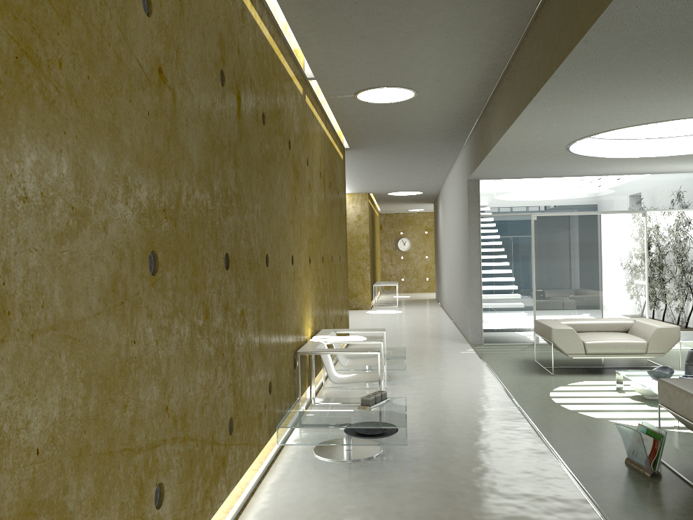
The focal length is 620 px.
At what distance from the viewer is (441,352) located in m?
9.41

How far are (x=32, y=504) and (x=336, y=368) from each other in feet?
18.8

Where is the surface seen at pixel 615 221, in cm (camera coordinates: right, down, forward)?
(431, -62, 995)

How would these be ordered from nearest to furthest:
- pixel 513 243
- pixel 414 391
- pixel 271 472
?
1. pixel 271 472
2. pixel 414 391
3. pixel 513 243

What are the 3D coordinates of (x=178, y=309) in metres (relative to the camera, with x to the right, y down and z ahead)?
(-0.72, 0.21, 2.65)

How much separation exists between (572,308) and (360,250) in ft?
27.1

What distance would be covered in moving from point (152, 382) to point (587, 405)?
474cm

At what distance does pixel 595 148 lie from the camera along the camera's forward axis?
8021 millimetres

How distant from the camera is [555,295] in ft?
32.9

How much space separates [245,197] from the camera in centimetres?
382

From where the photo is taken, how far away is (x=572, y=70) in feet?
14.0

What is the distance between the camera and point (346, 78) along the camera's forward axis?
6.40 m

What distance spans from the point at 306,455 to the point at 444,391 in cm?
246

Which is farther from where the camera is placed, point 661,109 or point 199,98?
point 661,109

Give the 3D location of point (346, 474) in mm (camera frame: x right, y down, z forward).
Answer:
(-2, 1442, 4176)

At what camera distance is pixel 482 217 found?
1018 cm

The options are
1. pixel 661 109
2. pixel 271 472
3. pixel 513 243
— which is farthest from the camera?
pixel 513 243

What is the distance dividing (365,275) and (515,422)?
12222mm

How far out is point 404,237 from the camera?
25.3 meters

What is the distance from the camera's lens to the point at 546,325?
25.3ft

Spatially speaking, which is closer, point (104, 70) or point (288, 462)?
point (104, 70)

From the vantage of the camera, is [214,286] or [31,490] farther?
[214,286]

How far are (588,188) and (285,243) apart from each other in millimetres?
6678
